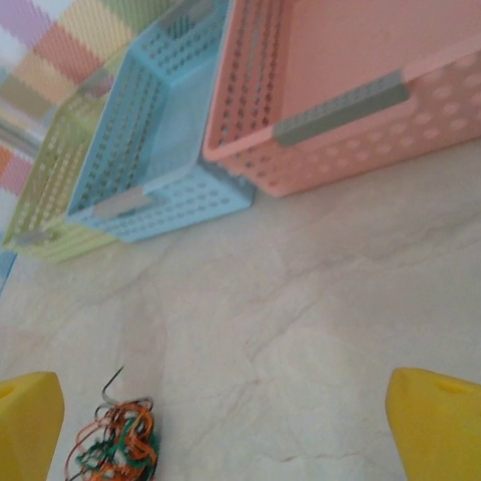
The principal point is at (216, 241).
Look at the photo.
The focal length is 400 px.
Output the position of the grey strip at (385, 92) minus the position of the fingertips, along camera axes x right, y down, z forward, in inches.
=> (3.4, -4.4, 4.4)
